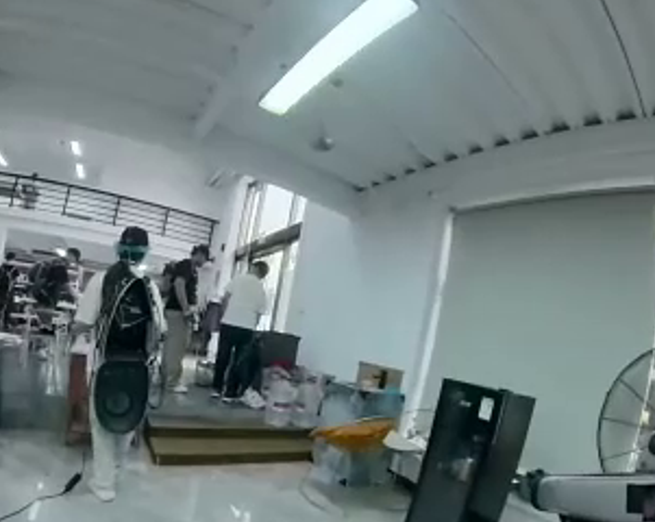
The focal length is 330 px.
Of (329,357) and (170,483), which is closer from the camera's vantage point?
(170,483)

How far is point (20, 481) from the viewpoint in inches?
46.00

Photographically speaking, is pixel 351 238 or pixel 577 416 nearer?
pixel 577 416

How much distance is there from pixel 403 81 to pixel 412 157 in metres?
1.025

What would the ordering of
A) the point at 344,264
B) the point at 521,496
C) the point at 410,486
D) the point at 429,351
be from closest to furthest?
the point at 521,496 → the point at 410,486 → the point at 429,351 → the point at 344,264

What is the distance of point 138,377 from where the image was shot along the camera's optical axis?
1.598m

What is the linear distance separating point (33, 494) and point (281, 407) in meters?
2.359

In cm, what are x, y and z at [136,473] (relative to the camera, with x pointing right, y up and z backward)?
(-134.2, -141.1, -171.9)

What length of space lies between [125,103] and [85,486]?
308.4cm

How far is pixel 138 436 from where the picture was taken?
227.7 centimetres

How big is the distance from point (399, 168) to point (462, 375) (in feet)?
6.917

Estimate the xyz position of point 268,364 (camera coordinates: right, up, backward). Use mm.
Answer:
(-677, -1179, -3631)

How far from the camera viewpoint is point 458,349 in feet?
9.062

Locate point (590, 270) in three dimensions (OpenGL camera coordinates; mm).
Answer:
(1903, 43, -2142)

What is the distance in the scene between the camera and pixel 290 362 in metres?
3.774

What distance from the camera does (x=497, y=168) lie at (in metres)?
2.757

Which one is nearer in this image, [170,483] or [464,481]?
[464,481]

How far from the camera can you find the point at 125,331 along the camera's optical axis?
163.8 centimetres

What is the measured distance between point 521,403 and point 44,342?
4.552 metres

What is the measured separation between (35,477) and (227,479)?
1.357m

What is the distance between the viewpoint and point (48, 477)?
132.3 cm

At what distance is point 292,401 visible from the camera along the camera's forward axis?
3197 mm

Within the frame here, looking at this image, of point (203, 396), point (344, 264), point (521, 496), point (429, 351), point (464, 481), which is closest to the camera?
point (464, 481)
